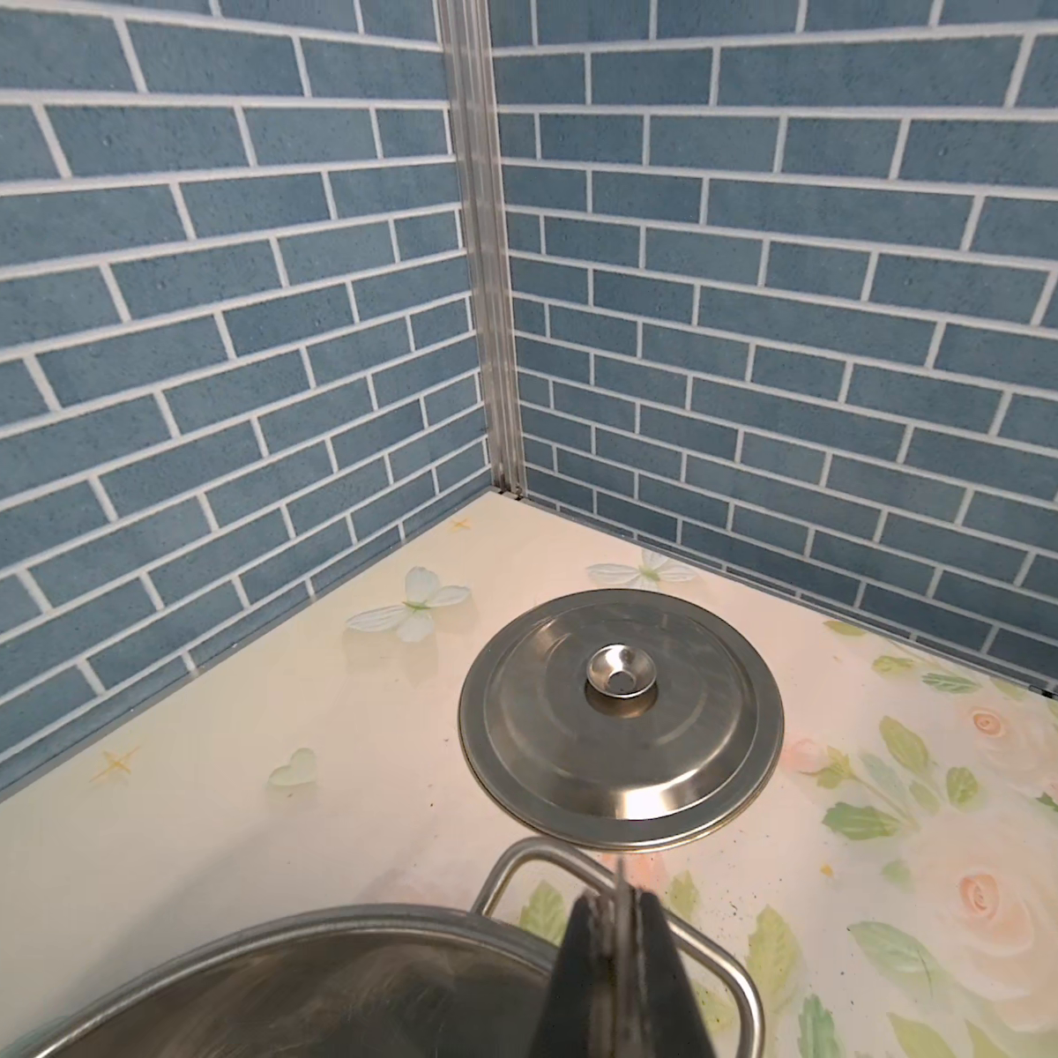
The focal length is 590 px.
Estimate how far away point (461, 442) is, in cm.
71.2
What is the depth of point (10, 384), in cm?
37.0
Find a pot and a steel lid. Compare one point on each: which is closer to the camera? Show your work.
Pot: at (233, 1004), depth ≈ 18.9 cm
Steel lid: at (621, 703), depth ≈ 46.4 cm
Depths: 18.9 < 46.4
Closer: pot
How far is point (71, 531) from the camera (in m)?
0.419
